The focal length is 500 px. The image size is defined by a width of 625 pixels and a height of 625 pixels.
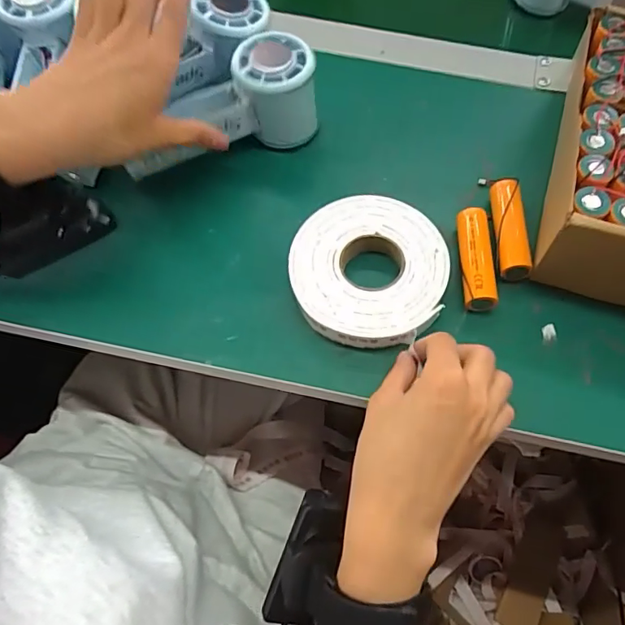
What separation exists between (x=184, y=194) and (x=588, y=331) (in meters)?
0.307

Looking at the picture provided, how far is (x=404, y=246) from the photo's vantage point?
1.102 ft

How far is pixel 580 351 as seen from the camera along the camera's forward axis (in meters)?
0.307

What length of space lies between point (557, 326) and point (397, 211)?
0.137 metres

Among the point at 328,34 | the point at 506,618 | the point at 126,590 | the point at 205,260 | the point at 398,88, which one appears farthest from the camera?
the point at 506,618

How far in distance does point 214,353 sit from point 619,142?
11.27 inches

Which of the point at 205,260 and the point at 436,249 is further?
the point at 205,260

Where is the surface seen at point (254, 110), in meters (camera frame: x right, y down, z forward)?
(-0.037, -0.141, 0.372)

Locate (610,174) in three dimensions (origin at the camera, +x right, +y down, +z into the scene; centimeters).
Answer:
(18.1, -8.2, 28.2)

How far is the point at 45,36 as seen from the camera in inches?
16.25

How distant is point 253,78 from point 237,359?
193 mm

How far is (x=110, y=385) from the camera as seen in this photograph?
50.1 centimetres

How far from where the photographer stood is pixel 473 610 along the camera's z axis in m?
0.682

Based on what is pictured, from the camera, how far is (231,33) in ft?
1.245

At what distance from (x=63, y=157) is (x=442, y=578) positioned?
0.664 m

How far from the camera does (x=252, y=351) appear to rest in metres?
0.334

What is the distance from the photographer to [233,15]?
37.8 cm

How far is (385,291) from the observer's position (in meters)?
0.321

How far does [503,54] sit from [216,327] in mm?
347

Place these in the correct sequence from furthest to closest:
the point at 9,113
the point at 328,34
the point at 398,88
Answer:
the point at 328,34 > the point at 398,88 > the point at 9,113

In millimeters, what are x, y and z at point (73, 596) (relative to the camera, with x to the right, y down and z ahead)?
(-96, 118, 210)

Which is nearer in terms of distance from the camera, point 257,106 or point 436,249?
point 436,249

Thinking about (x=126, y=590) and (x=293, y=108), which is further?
(x=293, y=108)
